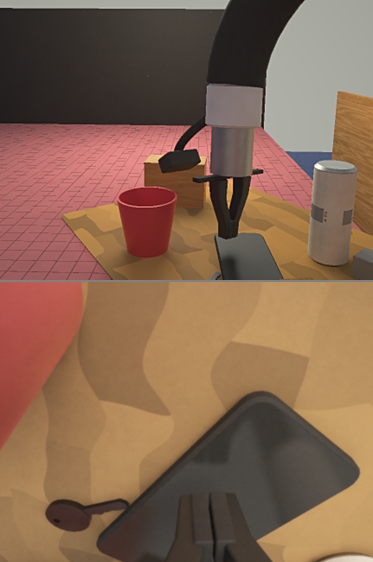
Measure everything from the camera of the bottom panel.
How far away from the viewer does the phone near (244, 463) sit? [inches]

Approx. 4.9 in

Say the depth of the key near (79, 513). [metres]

Approx. 0.160 m

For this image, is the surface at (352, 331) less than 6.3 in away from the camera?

Yep

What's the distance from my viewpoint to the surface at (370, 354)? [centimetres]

Approx. 10.1 cm

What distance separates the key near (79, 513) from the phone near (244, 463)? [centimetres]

Approx. 10.5 cm

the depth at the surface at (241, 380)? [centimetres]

Approx. 11.0 cm

